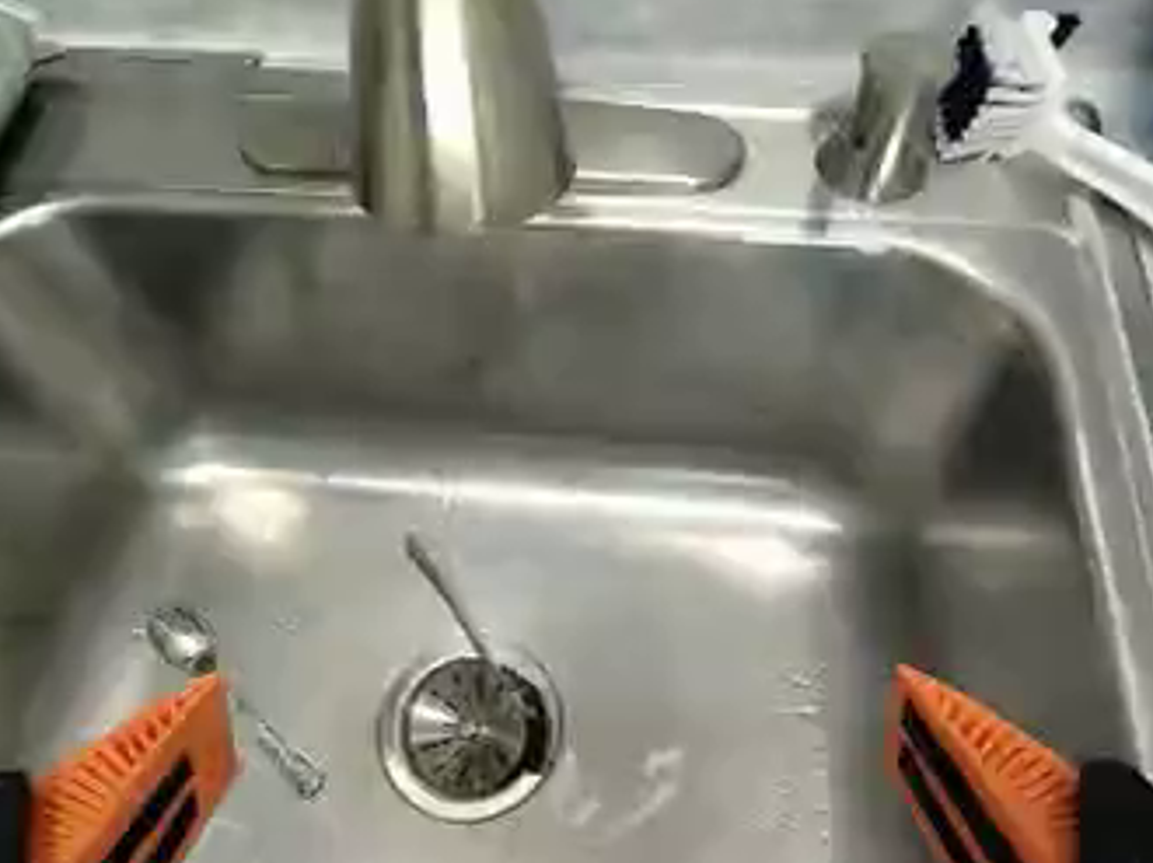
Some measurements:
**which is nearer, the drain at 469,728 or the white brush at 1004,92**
the white brush

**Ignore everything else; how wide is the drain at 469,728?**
0.108 metres

